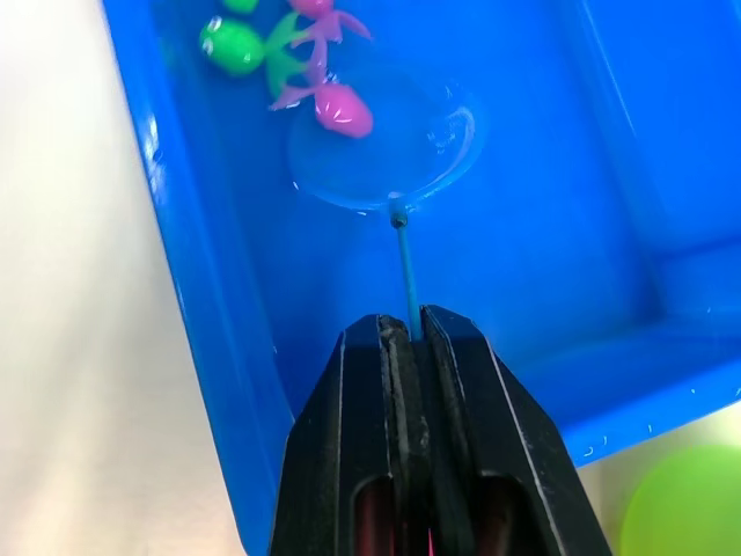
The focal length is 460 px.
Give me the range from the camera to the pink fish at (340, 110). Say it as you would aloud.
One hundred sixty-six millimetres.

What depth would a depth sensor at the camera report for the small green fish at (229, 43)? Say it as you would aloud.
One hundred sixty-nine millimetres.

More than 11 millimetres wide: is that true of the small green fish at (229, 43)?
Yes.

I need the actual distance from the pink fish at (340, 110) to the small green fish at (229, 43), not the on-screen one. Say it as you would aloud.
Fifty millimetres.

